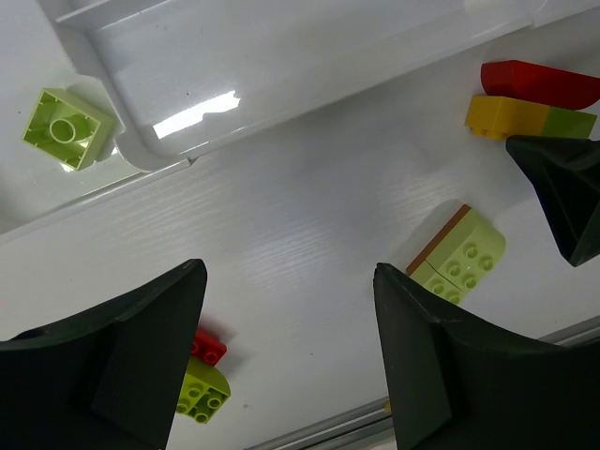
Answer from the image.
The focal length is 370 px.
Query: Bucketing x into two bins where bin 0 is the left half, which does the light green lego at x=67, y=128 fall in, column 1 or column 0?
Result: column 0
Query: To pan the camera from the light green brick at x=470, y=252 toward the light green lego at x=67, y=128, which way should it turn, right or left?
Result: left
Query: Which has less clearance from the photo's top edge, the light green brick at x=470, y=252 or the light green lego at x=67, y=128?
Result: the light green lego
